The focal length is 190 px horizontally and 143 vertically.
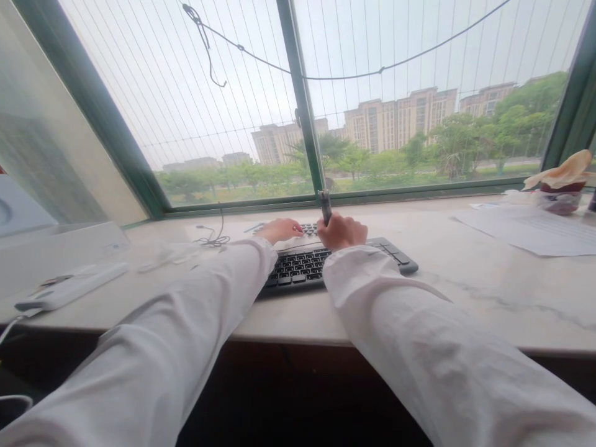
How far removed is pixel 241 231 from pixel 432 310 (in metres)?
0.662

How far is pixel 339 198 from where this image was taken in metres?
0.908

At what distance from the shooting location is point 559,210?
0.423 metres

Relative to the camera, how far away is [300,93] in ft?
2.305

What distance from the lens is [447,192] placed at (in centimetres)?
72.1

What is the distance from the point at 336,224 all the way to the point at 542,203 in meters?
0.620

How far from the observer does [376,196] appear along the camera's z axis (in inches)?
33.33

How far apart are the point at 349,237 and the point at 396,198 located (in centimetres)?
62.2

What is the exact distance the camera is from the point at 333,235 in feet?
1.128

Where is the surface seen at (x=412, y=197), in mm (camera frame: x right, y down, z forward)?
(507, -154, 791)

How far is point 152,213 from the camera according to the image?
1.206m

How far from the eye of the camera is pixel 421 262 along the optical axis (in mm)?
319

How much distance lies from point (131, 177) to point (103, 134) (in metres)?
0.248

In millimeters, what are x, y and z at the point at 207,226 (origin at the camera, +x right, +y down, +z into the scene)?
(-385, 18, 894)

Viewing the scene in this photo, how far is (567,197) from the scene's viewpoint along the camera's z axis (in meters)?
0.401

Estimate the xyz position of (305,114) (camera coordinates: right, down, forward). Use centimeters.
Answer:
(3.0, -54.1, 72.4)
